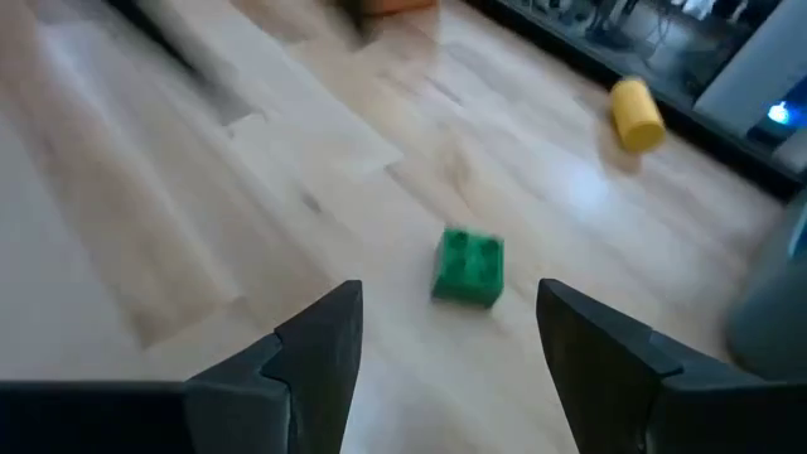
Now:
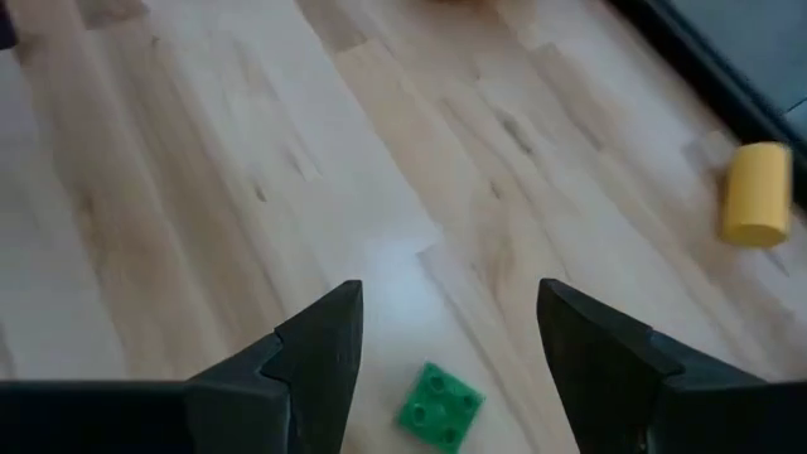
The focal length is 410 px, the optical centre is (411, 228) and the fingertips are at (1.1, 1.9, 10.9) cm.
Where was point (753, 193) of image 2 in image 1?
[632, 107]
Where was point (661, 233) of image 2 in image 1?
[580, 148]
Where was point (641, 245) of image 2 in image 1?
[566, 155]
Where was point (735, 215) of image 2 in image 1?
[626, 124]
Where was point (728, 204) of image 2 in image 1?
[618, 125]
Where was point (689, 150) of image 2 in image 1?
[578, 99]
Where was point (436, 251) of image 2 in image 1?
[402, 165]
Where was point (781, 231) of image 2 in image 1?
[659, 124]
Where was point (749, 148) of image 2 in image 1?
[618, 85]
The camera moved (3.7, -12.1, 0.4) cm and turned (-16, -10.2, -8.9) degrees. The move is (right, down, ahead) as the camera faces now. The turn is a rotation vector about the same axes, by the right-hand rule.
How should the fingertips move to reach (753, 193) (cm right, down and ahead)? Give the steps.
Match in image 1: (632, 107)
Lens distortion: small
Without the rotation = (632, 107) rotated by (16, 10.2, 8.9) degrees = (810, -6)
Shift in y = -6 - 193 = -199 px
Pixels from centre = -6 - 228 = -234 px
Depth = (focal length * move down - pixels from centre * move ahead) / shift = (410 * (-12.1) - (-234) * 0.4) / (-199) = (-4961 - (-93.6)) / (-199) = -4867.4 / (-199) = 24.5 cm
Right of the camera ≈ 20.8 cm
Down from the camera ≈ -2.1 cm
From the fingertips = (right, down, depth) - fingertips = (20.8, -2.1, 24.5) - (1.1, 1.9, 10.9) = (19.7, -4.0, 13.6) cm
Between the fingers? no
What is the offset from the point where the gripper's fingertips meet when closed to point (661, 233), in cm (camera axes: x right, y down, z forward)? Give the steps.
Match in image 1: (580, 148)
Lens distortion: small
Without the rotation = (580, 148) rotated by (16, 10.2, 8.9) degrees = (719, 44)
Shift in y = 44 - 233 = -189 px
Pixels from centre = 44 - 228 = -184 px
Depth = (focal length * move down - pixels from centre * move ahead) / shift = (410 * (-12.1) - (-184) * 0.4) / (-189) = (-4961 - (-73.6)) / (-189) = -4887.4 / (-189) = 25.9 cm
Right of the camera ≈ 16.0 cm
Down from the camera ≈ 0.3 cm
From the fingertips = (right, down, depth) - fingertips = (16.0, 0.3, 25.9) - (1.1, 1.9, 10.9) = (14.9, -1.6, 15.0) cm
Between the fingers? no
